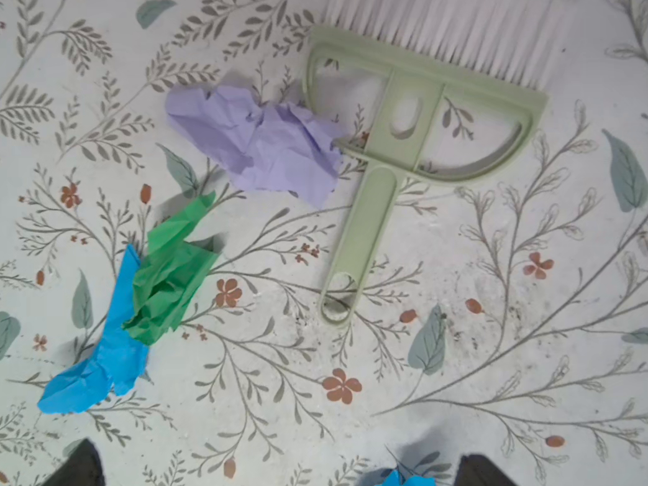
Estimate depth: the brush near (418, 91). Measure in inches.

7.9

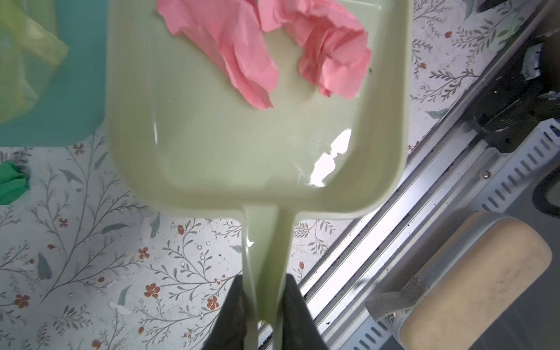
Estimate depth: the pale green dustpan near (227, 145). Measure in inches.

3.8

